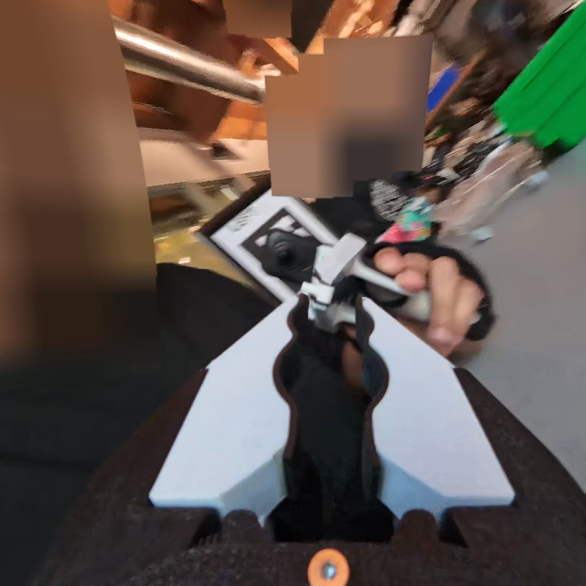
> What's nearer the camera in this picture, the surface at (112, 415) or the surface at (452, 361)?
The surface at (112, 415)
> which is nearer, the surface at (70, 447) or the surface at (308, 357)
The surface at (70, 447)
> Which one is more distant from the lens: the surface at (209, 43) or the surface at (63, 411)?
The surface at (209, 43)
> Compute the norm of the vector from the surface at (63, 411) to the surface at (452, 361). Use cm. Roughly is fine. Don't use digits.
Thirty-two centimetres
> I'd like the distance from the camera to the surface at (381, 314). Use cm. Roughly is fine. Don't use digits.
Twelve centimetres
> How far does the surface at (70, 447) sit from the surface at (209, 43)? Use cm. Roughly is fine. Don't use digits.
Four hundred sixty-six centimetres
